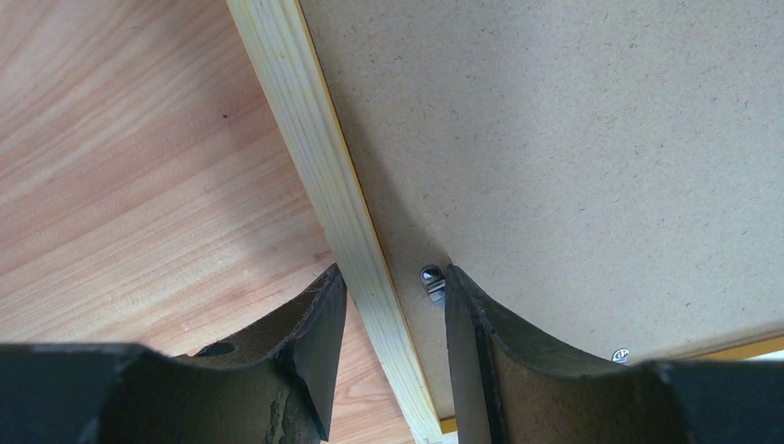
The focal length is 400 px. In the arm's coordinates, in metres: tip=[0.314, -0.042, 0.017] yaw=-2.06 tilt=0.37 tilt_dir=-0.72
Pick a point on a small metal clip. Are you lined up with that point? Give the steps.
Small metal clip: at (431, 275)
Spot straight below the gripper: (394, 262)
Error right in the image ≈ 0.014 m
Error up in the image ≈ -0.006 m
Image right, in the arm's axes = (cos(yaw), sin(yaw)) = (cos(-2.06), sin(-2.06)) = (-0.470, -0.883)
Image up, in the arm's axes = (-sin(yaw), cos(yaw)) = (0.883, -0.470)
Move = error right * image right + error up * image up = 0.014 * (-0.470, -0.883) + (-0.006) * (0.883, -0.470) = (-0.012, -0.010) m
Target = tip + move = (0.314, -0.042) + (-0.012, -0.010) = (0.302, -0.052) m
Length of the move = sqrt((-0.012)^2 + (-0.010)^2) = 0.016 m
Lined up (within 0.02 m)? 0.016 < 0.02, so yes
